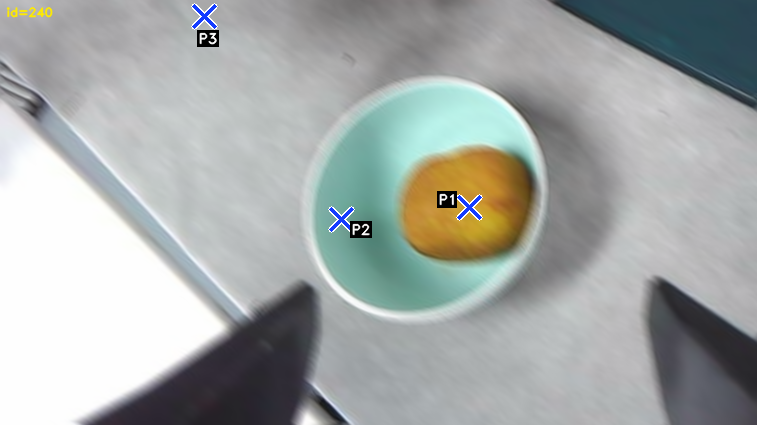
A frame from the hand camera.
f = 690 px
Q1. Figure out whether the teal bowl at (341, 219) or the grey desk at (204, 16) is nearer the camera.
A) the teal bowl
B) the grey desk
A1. A

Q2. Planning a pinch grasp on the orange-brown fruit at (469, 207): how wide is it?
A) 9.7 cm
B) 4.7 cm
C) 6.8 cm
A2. C

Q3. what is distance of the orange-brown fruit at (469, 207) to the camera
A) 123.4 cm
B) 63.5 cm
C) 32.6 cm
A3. C

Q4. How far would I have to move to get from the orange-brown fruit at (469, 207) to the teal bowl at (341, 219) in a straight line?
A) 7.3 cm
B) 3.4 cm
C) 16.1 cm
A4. A

